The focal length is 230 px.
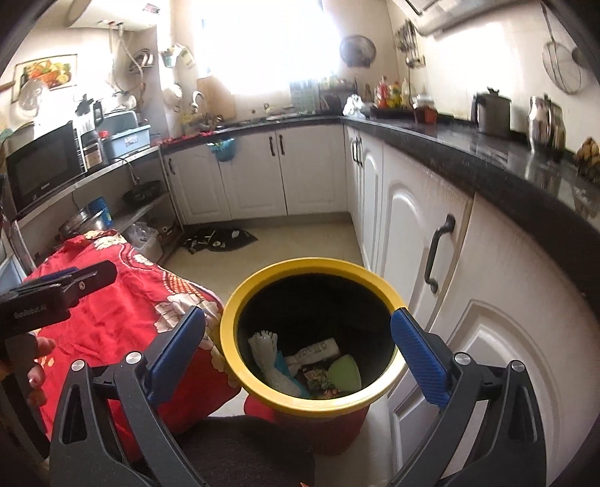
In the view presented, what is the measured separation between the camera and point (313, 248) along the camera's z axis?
1.394 m

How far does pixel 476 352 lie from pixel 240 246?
4.797 ft

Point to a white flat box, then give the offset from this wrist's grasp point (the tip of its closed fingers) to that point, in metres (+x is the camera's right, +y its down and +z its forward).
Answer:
(319, 350), offset (0.042, 0.177, 0.306)

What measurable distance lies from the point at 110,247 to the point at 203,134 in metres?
1.137

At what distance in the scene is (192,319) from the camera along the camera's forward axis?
95mm

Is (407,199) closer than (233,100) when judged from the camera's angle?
Yes

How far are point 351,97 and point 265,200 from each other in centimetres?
91.8

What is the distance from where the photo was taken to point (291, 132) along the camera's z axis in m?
1.272

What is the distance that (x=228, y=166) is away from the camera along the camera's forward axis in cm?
141.1

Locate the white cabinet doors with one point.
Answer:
[424,270]

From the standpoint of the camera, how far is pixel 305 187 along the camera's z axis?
146.8 centimetres

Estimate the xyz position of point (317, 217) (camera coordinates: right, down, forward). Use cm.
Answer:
(13.6, -19.8, 158.7)

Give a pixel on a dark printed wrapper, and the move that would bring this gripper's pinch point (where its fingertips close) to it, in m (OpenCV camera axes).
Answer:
(319, 380), offset (0.041, 0.232, 0.272)

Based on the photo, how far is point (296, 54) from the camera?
1.427m

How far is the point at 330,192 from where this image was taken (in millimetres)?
1470

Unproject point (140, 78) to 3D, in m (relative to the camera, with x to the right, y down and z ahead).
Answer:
(-1.266, -1.342, 1.129)

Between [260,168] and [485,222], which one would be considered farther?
[260,168]

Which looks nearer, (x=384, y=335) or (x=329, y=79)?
(x=384, y=335)

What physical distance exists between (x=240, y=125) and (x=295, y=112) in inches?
17.20

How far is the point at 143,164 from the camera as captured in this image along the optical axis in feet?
4.570
